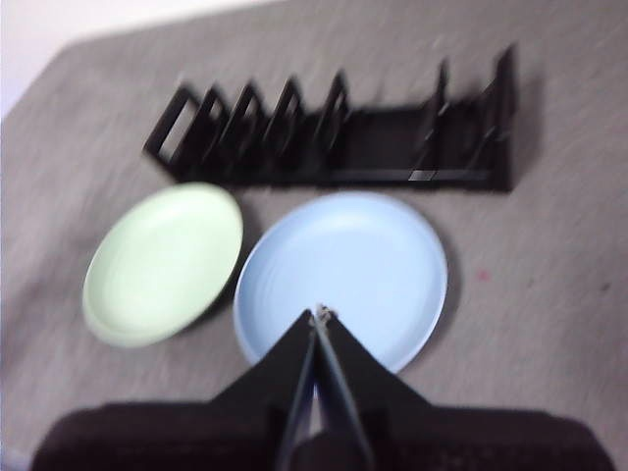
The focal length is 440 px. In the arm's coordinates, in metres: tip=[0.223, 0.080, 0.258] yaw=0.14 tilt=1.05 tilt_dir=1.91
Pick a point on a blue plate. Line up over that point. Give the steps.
Blue plate: pixel (340, 277)
Spot straight below the gripper: (427, 465)
Offset right in the image ≈ -0.058 m
Offset up in the image ≈ 0.166 m
Image right, in the arm's axes = (cos(yaw), sin(yaw)) = (cos(0.14), sin(0.14)) = (0.990, 0.140)
Image up, in the arm's axes = (-sin(yaw), cos(yaw)) = (-0.140, 0.990)
Move = offset right × image right + offset up × image up = -0.058 × (0.990, 0.140) + 0.166 × (-0.140, 0.990) = (-0.081, 0.156) m
Goal = tip + move = (0.223, 0.080) + (-0.081, 0.156) = (0.142, 0.236) m
Distance to move = √((-0.081)² + 0.156²) = 0.176 m
Lined up before the move (within 0.02 m)? 0.176 ≥ 0.02, so no
